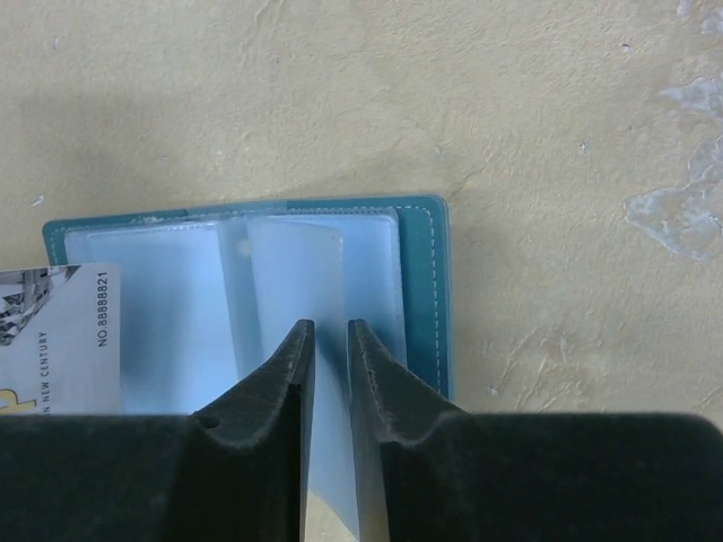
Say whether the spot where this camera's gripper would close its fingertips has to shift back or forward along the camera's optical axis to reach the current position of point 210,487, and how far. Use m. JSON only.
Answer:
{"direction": "back", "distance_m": 0.108}

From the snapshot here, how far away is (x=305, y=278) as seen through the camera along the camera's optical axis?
0.543 ft

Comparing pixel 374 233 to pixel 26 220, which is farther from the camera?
pixel 26 220

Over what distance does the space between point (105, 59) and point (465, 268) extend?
14.9 centimetres

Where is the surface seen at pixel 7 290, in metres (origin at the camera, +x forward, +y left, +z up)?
(0.123, 0.093, -0.005)

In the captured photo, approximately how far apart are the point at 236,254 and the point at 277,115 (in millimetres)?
51

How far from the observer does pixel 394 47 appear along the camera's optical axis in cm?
16.3

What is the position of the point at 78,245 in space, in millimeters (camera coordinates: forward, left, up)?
(168, 101, 9)

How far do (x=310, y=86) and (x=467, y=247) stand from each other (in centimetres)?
7.8

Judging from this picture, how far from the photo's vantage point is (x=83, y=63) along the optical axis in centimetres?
17.1

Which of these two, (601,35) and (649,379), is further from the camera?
(649,379)

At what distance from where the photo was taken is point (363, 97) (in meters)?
0.167

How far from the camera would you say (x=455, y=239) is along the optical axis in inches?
6.88

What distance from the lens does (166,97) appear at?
0.564ft

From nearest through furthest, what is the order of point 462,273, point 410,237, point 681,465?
point 681,465 < point 410,237 < point 462,273

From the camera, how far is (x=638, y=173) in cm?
16.6

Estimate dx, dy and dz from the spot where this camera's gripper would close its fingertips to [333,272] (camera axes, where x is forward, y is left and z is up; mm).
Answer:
(11, 0, 17)

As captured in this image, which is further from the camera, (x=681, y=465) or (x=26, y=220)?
(x=26, y=220)

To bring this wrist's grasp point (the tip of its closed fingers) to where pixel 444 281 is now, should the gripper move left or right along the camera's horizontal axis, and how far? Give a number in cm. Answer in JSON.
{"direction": "right", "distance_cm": 3.6}

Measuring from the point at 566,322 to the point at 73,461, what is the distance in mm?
174

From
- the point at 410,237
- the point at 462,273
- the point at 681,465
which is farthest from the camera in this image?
the point at 462,273

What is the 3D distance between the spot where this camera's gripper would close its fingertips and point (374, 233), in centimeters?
3.4

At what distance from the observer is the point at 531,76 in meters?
0.162

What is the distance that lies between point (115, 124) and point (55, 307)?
0.078m

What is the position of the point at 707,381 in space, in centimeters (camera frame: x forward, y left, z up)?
(17.9, -12.3, -3.9)

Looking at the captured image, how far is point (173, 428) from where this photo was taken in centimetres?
3.4
